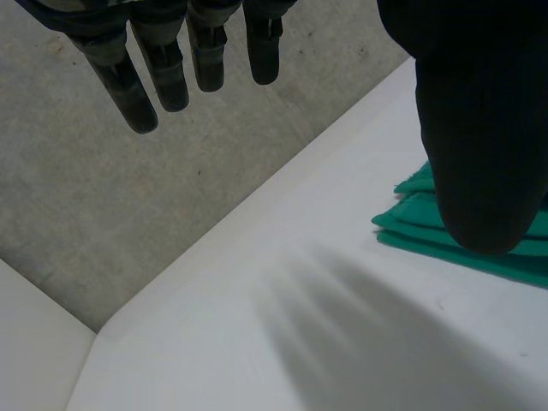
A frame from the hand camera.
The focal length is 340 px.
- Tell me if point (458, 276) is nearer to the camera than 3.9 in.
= No
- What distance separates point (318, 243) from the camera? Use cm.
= 35.1
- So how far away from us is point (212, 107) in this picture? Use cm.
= 63.6
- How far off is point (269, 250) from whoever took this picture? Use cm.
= 41.7
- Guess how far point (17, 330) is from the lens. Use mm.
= 496
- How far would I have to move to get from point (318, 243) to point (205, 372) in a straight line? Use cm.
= 16.4
